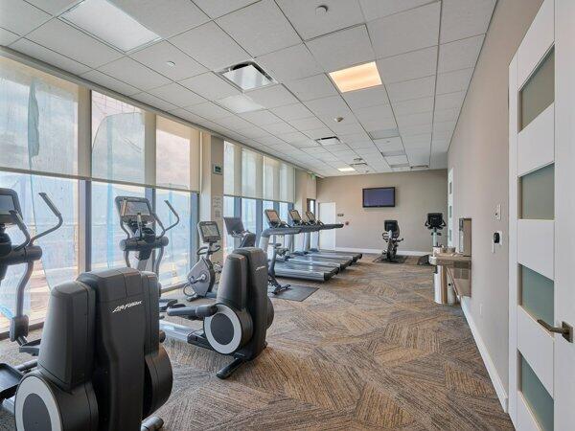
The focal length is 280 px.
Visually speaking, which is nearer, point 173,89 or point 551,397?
point 551,397

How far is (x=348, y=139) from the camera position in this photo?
244 inches

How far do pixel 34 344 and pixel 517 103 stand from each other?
4.09 meters

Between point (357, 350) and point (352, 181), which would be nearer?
point (357, 350)

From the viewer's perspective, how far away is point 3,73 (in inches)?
120

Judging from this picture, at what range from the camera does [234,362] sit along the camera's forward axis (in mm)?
2527

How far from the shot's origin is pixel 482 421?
186 centimetres

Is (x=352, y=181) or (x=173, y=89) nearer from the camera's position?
(x=173, y=89)

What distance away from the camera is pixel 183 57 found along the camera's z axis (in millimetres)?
3092

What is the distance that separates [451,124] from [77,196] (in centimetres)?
621

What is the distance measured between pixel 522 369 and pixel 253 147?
6292 millimetres

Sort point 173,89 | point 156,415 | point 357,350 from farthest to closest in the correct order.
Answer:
point 173,89 → point 357,350 → point 156,415

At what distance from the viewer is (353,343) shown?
3.04 m

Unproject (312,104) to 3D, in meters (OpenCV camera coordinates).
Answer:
(0.39, -1.71, 4.35)

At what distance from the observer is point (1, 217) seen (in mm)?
2127

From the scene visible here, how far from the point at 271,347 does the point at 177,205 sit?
345 centimetres

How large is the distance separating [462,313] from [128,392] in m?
4.10

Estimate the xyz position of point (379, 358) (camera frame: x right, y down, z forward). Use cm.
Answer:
(89, 138, 271)

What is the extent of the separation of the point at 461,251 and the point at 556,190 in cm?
310

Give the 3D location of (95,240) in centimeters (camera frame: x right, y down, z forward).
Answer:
(-273, 36, 400)

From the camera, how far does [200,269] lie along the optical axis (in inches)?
174

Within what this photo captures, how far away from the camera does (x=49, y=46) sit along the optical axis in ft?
9.41

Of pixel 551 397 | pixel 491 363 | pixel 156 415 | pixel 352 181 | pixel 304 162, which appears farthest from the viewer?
pixel 352 181
